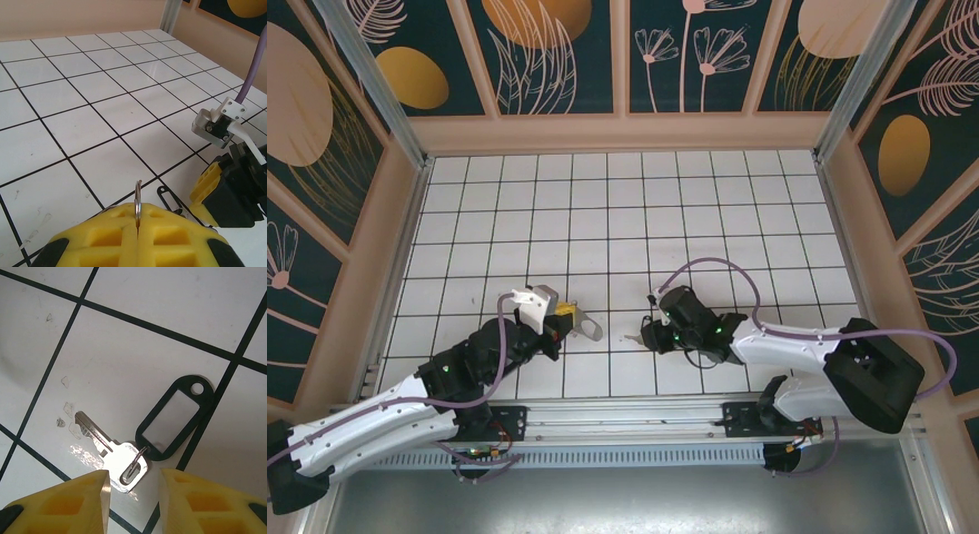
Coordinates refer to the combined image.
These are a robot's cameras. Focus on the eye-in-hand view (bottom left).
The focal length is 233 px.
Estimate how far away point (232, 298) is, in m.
0.11
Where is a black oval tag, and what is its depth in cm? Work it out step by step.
Location: (173, 419)
Edge pixels: (144, 455), (204, 379)
Apparent span = sqrt((204 - 144)**2 + (455 - 379)**2) = 97 px
Real span ~ 4.9 cm
Distance = focal length * real span / apparent span = 233 * 4.9 / 97 = 11.8 cm
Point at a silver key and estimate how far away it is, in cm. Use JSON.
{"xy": [108, 449], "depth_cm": 12.8}
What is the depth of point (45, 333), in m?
0.15
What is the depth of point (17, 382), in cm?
15.9
